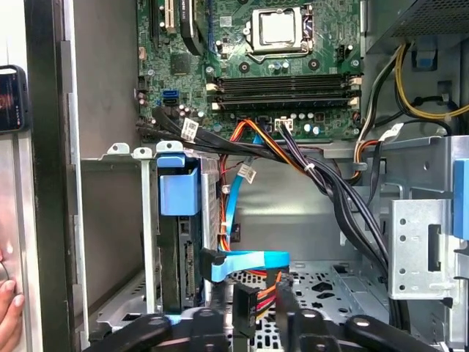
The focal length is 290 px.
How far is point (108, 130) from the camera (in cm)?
26.2
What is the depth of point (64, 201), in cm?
17.7
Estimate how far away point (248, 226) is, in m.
0.34
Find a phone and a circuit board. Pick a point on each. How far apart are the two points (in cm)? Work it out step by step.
Phone: at (13, 87), depth ≈ 34.5 cm
Circuit board: at (168, 69), depth ≈ 32.4 cm
Offset across the image ≈ 19.3 cm
Depth offset = 34.5 - 32.4 = 2.1 cm
Total distance = √(offset across the image² + depth offset²) = √(19.3² + 2.1²) = 19.4 cm
